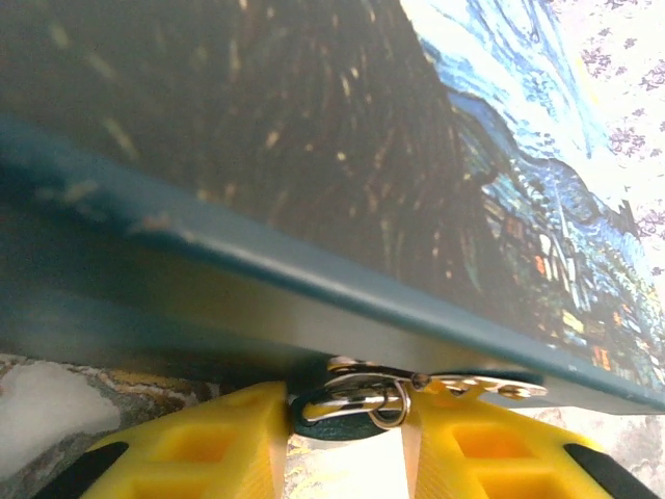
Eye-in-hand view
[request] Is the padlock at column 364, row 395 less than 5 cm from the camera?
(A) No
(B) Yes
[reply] (A)
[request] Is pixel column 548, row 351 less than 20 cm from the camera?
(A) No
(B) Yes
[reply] (B)
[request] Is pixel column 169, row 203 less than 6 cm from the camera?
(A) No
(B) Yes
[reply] (B)
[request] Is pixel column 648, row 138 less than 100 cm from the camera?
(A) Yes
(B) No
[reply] (A)
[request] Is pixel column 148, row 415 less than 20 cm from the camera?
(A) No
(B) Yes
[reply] (B)
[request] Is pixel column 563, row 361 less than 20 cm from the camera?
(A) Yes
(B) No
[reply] (A)
